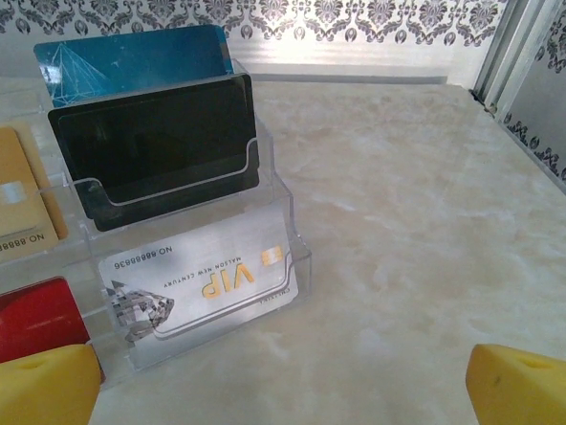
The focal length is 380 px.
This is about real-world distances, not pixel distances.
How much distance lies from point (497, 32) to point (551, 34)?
0.181 feet

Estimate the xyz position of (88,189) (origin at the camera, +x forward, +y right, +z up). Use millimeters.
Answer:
(164, -85, 10)

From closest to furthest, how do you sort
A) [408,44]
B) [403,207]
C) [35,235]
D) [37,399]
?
1. [37,399]
2. [35,235]
3. [403,207]
4. [408,44]

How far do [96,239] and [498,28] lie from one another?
1.604 feet

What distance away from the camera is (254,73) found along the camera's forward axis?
45.1cm

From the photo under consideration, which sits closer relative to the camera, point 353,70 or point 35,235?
point 35,235

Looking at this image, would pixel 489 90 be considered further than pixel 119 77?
Yes

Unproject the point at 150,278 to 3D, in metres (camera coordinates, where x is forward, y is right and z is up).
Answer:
(0.162, -0.057, -0.028)

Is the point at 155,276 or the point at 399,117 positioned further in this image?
the point at 399,117

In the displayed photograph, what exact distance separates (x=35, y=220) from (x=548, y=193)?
34.7 centimetres

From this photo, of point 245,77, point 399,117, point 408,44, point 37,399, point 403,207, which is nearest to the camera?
point 37,399

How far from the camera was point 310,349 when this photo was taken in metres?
0.188

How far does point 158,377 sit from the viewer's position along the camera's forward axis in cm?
17.3

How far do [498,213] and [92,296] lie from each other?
27.0 centimetres

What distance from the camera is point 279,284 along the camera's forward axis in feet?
0.619

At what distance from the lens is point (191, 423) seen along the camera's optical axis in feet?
0.522

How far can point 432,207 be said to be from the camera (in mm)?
277

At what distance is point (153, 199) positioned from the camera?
0.582ft

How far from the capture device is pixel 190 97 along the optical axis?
17.5cm

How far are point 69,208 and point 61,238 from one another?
14 millimetres

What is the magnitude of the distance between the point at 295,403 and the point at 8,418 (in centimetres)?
12.8

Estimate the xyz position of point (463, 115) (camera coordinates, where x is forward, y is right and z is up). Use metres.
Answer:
(0.392, 0.188, 0.101)

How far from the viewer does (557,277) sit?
232 mm
